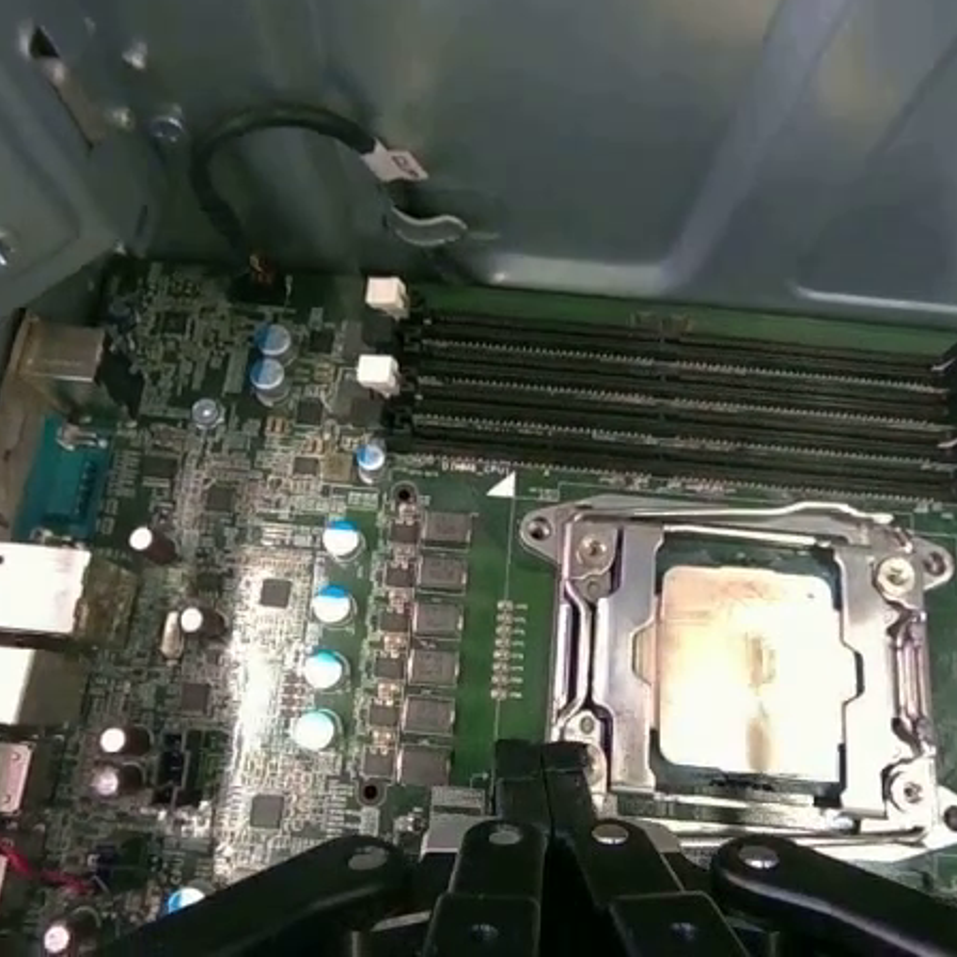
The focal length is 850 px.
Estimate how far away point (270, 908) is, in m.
0.10
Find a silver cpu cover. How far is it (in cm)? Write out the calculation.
Location: (742, 680)
Edges: (553, 671), (927, 684)
Size in the image = sqrt((927 - 553)^2 + (684 - 671)^2) = 374 px
Actual size: about 8.3 cm
Distance from the camera = focal length * actual size / size in the image = 850 * 8.3 / 374 = 18.9 cm
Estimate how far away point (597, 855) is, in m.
0.11
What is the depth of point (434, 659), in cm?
18.3
